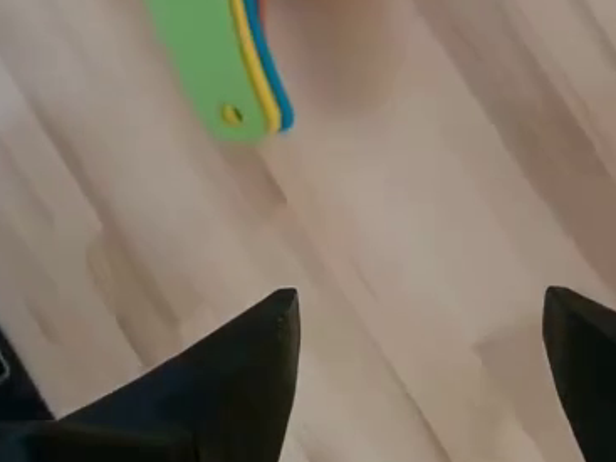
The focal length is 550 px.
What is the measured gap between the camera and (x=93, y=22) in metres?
0.323

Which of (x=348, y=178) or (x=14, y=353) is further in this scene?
(x=14, y=353)

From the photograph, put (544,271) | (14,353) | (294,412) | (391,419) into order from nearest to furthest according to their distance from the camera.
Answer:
(544,271) → (391,419) → (294,412) → (14,353)

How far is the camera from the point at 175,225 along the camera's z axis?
1.101 feet

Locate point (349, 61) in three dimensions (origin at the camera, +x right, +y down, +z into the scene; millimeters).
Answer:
(19, -76, 240)

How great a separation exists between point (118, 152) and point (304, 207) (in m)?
0.136

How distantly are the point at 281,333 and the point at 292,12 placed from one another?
0.198m

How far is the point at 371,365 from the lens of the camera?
28.4 centimetres

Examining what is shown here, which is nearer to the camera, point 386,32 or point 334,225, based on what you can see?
point 386,32

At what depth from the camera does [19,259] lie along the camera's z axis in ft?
1.460

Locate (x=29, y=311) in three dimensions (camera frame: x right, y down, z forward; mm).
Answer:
(-218, 63, 461)

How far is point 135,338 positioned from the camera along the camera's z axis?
1.288 ft

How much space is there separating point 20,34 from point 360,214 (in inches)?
10.14

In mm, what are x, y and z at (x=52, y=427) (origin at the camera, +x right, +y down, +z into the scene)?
(-17, 13, 39)

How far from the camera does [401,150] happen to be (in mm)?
238

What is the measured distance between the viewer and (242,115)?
197 mm

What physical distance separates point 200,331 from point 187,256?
5.0 cm

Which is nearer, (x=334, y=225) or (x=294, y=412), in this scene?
(x=334, y=225)

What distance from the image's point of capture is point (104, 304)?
40.0cm

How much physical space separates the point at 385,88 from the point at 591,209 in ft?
0.328

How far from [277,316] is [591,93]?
0.529 feet

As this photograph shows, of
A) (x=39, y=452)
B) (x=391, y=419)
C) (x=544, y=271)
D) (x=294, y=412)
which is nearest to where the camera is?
(x=39, y=452)

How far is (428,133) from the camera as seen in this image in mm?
229
